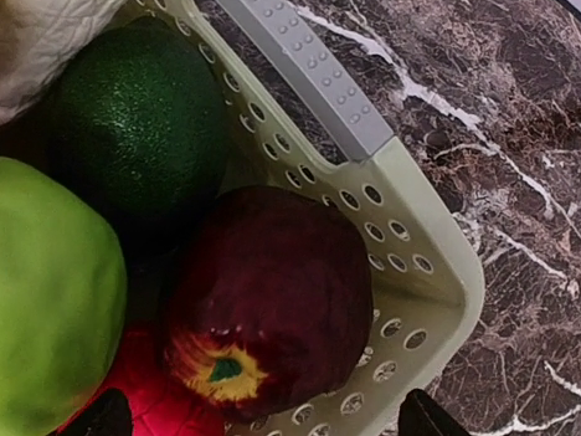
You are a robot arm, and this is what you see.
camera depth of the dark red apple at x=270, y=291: 10.9 cm
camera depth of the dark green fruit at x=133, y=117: 11.7 cm
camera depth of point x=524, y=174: 24.3 cm
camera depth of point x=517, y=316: 23.9 cm
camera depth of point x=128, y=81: 11.6 cm
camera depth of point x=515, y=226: 23.9 cm
